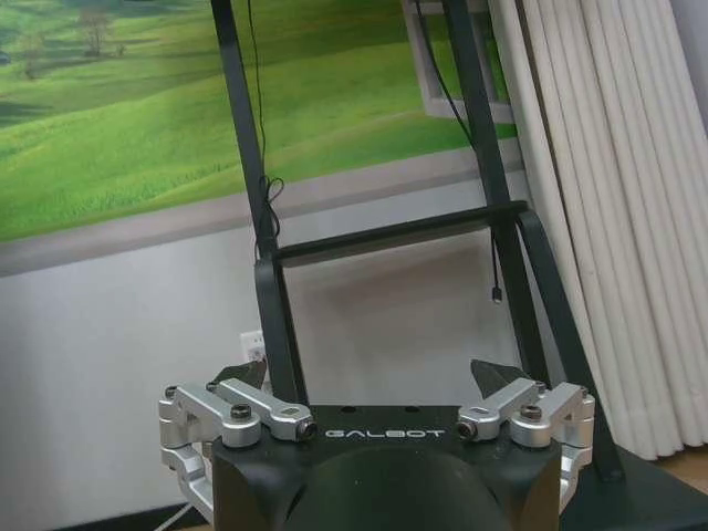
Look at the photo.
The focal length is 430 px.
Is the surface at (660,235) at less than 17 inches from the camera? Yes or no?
No

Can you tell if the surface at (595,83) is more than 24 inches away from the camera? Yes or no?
Yes

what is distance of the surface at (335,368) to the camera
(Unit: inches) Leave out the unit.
40.7

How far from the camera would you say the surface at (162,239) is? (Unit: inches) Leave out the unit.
41.2

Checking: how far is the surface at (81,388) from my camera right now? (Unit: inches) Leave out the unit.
40.7

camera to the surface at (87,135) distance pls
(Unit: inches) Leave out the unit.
41.6

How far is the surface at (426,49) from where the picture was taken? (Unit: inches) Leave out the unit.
41.8

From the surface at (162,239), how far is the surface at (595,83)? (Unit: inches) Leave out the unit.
41.2

